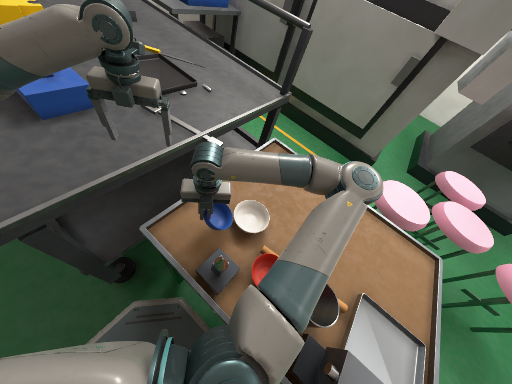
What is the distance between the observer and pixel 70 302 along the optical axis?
1.046 m

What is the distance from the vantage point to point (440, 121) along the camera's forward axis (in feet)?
13.781

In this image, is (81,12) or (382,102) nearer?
(81,12)

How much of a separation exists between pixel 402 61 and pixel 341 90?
55.6 cm

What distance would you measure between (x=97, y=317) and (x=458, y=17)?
3086mm

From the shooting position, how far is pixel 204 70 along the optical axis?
45.32 inches

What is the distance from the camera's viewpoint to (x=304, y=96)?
243.2cm

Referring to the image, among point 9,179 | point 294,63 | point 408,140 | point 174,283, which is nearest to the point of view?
point 9,179

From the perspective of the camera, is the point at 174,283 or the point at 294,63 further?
the point at 174,283

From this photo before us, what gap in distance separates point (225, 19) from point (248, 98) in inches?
90.05

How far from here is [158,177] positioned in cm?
121.1

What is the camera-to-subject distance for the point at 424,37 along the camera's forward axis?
154.3 centimetres

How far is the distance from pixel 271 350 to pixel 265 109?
1.089 m

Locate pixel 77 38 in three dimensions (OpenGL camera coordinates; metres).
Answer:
(-0.296, 0.254, -0.307)

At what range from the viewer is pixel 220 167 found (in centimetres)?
39.1

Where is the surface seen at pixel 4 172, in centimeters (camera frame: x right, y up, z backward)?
(-71.0, 5.5, -52.3)

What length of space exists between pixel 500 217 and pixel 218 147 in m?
3.780

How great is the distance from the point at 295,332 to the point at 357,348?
0.506m

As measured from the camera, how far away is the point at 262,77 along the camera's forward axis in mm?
1274

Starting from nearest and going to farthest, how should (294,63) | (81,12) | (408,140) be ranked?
(81,12), (294,63), (408,140)

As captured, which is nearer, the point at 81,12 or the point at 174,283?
the point at 81,12

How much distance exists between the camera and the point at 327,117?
2397mm

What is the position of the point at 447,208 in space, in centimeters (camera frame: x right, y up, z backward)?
(156.7, -13.5, -151.6)
